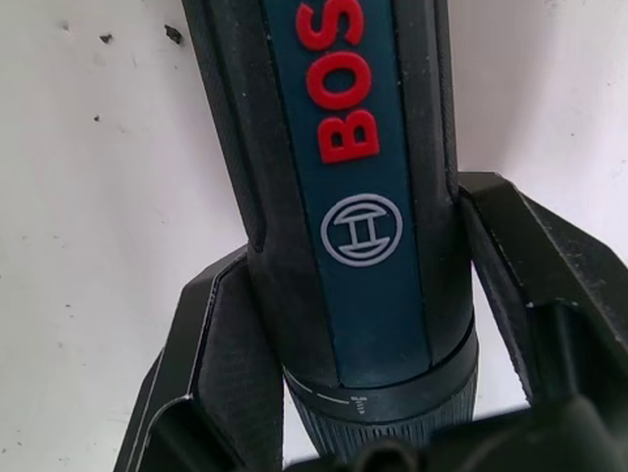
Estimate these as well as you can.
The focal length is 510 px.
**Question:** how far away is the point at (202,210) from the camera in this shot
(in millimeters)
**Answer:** 109 millimeters

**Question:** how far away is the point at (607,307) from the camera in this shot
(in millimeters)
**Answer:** 62 millimeters

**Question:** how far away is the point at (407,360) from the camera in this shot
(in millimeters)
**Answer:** 89 millimeters

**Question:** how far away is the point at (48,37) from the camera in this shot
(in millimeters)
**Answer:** 97 millimeters

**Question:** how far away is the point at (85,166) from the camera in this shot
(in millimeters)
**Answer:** 110 millimeters

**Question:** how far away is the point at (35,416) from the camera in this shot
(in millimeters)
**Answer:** 162 millimeters

